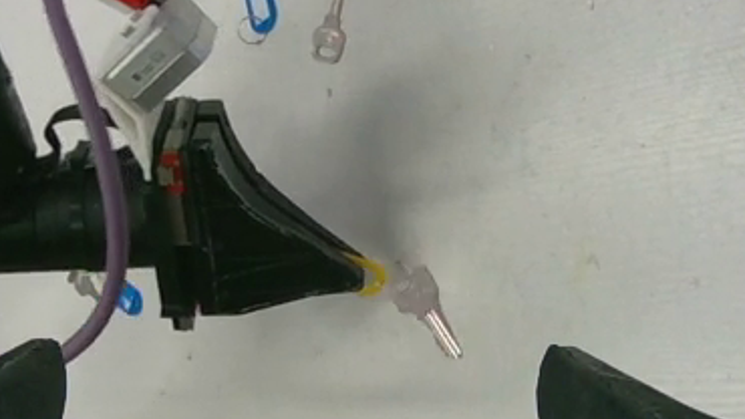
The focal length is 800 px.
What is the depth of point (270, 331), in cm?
52.3
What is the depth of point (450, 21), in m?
0.408
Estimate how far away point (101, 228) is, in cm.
35.7
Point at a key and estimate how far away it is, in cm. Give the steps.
Location: (415, 295)
Endpoints: (402, 267), (446, 355)
Apparent size = √((446 − 402)² + (355 − 267)²) = 98 px
Real size ≈ 5.4 cm
Depth = focal length × real size ÷ apparent size = 800 × 5.4 ÷ 98 = 44.1 cm
